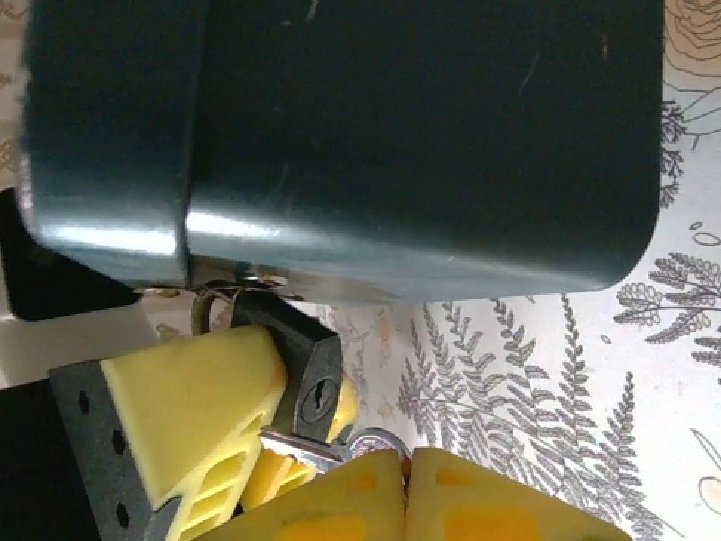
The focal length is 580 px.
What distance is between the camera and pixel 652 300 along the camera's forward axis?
0.125m

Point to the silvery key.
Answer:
(371,442)

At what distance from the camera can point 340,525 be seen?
0.235ft

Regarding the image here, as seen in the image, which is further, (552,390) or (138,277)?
(552,390)

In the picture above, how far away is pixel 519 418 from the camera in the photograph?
7.20 inches

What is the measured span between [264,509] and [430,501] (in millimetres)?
21

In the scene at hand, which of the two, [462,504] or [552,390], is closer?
[462,504]

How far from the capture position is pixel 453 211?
0.209ft

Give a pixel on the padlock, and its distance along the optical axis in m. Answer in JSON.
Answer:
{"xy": [301, 356], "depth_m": 0.124}

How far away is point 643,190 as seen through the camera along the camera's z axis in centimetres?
7.0

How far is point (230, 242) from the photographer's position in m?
0.064

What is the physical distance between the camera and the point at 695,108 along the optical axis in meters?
0.108

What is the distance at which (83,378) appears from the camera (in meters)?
0.139

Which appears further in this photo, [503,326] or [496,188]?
[503,326]

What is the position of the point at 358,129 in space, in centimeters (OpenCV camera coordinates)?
(0.0, -1.5, 6.0)

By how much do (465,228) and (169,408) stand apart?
87 millimetres

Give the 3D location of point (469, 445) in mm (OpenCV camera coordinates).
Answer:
(41, 66, 218)

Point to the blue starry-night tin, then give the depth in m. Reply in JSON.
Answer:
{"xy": [365, 82], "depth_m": 0.061}

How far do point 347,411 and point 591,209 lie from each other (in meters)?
0.102

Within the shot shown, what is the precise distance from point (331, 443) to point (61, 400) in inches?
2.75
